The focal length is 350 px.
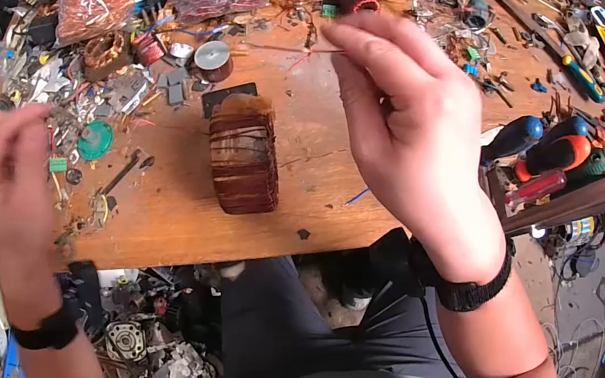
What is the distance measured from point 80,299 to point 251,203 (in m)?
0.206

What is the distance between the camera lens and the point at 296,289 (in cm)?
65.1

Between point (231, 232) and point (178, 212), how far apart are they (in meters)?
0.081

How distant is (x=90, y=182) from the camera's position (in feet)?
1.535

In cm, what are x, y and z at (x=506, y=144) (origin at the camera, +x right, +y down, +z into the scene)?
(21.3, -5.0, 31.4)

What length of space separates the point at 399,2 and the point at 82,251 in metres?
0.677

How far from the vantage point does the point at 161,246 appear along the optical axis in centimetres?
44.2

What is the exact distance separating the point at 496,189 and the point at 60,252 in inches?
24.50

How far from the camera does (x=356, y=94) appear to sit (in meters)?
0.184

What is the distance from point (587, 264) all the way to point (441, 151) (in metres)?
1.659

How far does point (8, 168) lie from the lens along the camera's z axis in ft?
0.554

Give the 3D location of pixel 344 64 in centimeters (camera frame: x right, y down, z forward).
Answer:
(2.4, -6.9, 18.4)

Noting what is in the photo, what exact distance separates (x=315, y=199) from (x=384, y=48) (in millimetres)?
305

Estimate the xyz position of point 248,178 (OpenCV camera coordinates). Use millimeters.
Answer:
(-54, -11, 348)

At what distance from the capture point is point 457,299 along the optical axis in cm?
21.7

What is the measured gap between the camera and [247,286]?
2.092 feet

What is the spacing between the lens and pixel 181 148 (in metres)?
0.477

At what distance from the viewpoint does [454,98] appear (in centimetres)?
15.1
